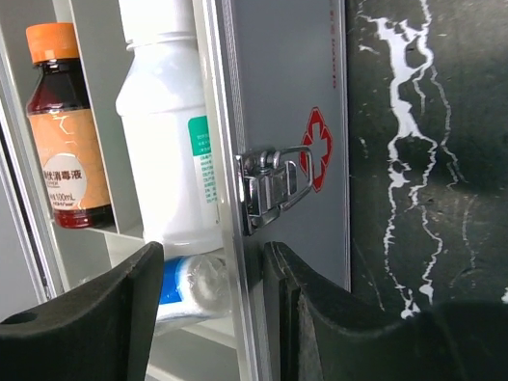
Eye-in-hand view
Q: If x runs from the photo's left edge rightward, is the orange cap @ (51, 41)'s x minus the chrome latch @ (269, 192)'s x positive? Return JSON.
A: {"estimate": "no"}
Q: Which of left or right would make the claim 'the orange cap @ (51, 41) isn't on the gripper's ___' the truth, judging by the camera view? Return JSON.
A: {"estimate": "right"}
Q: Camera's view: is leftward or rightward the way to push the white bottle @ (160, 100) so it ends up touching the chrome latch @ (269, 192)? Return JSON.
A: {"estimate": "rightward"}
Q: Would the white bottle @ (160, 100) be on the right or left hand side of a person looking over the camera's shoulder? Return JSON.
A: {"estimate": "left"}
